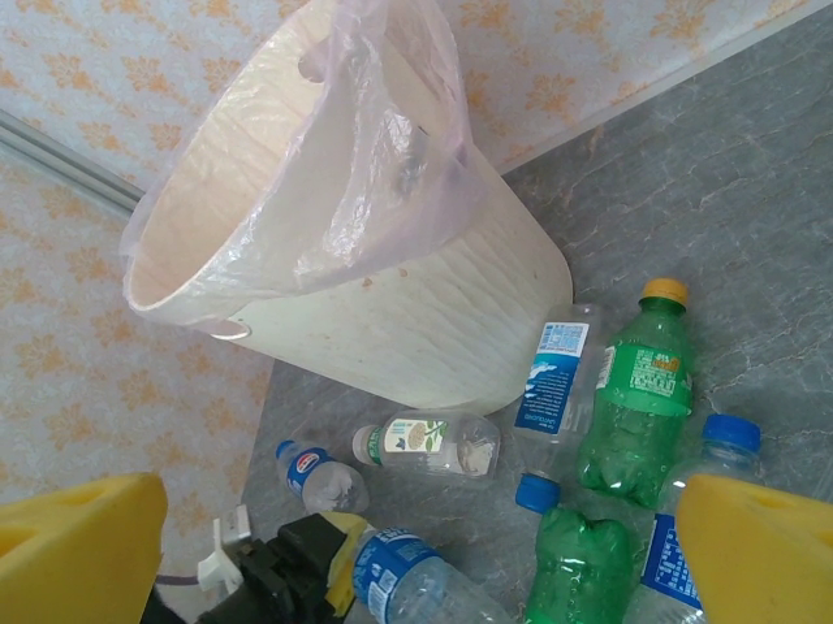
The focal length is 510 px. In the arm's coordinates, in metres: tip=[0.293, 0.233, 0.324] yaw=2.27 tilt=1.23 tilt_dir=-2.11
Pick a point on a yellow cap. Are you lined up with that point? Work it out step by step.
Yellow cap: at (665, 290)
Going straight down, the gripper lands at: (808, 621)
Error right in the image ≈ 0.001 m
Error up in the image ≈ 0.202 m
Image right, in the arm's axes = (cos(yaw), sin(yaw)) = (cos(2.27), sin(2.27)) = (-0.644, 0.765)
Image up, in the arm's axes = (-sin(yaw), cos(yaw)) = (-0.765, -0.644)
Move = error right · image right + error up · image up = 0.001 · (-0.644, 0.765) + 0.202 · (-0.765, -0.644) = (-0.155, -0.129) m
Target = tip + move = (0.293, 0.233) + (-0.155, -0.129) = (0.138, 0.104) m
Distance to move = √((-0.155)² + (-0.129)²) = 0.202 m
Lined up (within 0.02 m)? 0.202 ≥ 0.02, so no
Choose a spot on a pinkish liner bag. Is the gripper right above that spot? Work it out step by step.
Pinkish liner bag: at (391, 156)
Going straight down, the gripper lands at: (808, 621)
Error right in the image ≈ -0.057 m
Error up in the image ≈ 0.193 m
Image right, in the arm's axes = (cos(yaw), sin(yaw)) = (cos(2.27), sin(2.27)) = (-0.644, 0.765)
Image up, in the arm's axes = (-sin(yaw), cos(yaw)) = (-0.765, -0.644)
Move = error right · image right + error up · image up = -0.057 · (-0.644, 0.765) + 0.193 · (-0.765, -0.644) = (-0.111, -0.168) m
Target = tip + move = (0.293, 0.233) + (-0.111, -0.168) = (0.182, 0.065) m
Distance to move = √((-0.111)² + (-0.168)²) = 0.201 m
Lined up (within 0.02 m)? 0.201 ≥ 0.02, so no
